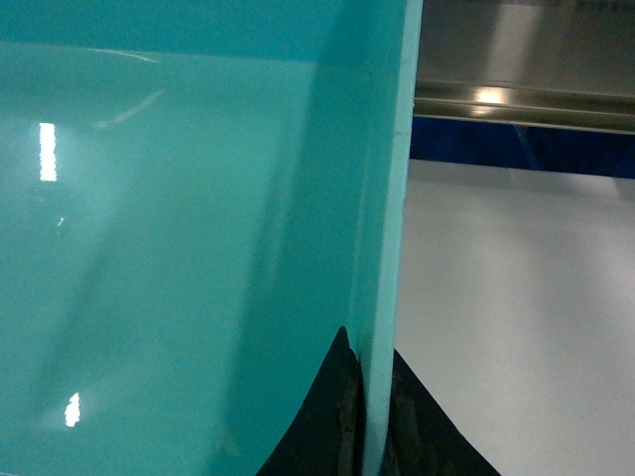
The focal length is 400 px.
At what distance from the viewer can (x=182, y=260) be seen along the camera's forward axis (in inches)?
7.35

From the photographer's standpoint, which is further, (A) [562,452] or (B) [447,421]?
(A) [562,452]

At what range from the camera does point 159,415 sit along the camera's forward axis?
0.17 meters

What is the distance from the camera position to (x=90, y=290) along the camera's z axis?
0.18m

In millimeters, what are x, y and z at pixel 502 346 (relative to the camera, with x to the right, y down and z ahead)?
(150, 84, 334)

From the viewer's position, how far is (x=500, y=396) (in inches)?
12.24

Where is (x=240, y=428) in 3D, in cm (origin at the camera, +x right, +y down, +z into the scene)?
(-3.4, 7.4, 16.2)

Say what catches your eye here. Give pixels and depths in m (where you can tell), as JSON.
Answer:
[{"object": "steel rail", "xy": [516, 99]}, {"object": "bin", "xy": [180, 219], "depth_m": 0.193}]

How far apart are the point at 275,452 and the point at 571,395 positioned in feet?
1.09

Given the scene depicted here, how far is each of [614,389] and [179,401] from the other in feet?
1.09

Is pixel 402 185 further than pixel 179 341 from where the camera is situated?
No

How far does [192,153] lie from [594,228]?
1.344 ft

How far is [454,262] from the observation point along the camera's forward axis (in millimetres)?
384

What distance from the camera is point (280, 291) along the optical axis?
0.18 m

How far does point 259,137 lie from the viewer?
20.3 cm

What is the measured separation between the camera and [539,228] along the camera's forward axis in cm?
41.1

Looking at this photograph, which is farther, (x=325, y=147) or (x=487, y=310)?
(x=487, y=310)

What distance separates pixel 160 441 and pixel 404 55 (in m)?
0.17
